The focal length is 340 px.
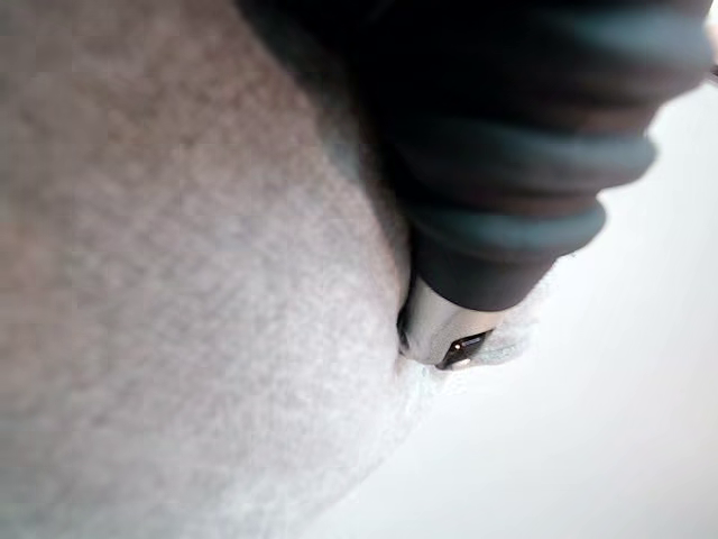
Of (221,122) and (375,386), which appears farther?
(375,386)

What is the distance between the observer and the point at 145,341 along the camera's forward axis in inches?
1.79

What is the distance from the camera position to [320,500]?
0.079 meters

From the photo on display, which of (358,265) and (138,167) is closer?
(138,167)

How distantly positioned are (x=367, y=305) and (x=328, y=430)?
0.028m

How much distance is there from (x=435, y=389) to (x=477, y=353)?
33 mm

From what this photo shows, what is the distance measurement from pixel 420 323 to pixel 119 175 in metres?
0.060

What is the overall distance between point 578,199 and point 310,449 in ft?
0.224

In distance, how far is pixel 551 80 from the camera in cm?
4.0

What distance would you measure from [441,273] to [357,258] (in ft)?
0.055

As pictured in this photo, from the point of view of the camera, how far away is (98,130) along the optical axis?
0.039 metres

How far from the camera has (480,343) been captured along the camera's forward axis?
84 millimetres

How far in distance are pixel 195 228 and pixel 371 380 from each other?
1.90 inches

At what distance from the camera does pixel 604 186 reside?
5.0cm

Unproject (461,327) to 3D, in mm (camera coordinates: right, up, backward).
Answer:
(21, -11, -74)

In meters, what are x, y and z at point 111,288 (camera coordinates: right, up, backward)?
(-0.032, -0.001, -0.043)

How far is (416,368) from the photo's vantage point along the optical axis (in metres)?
0.098

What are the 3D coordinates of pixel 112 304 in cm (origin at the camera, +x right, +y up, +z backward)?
(-3.2, -0.3, -4.3)

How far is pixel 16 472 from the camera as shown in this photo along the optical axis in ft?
0.164

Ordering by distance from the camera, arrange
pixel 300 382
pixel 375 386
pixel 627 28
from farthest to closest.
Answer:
pixel 375 386
pixel 300 382
pixel 627 28

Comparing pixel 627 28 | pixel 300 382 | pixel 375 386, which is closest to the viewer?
pixel 627 28

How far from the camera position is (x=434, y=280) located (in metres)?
0.069
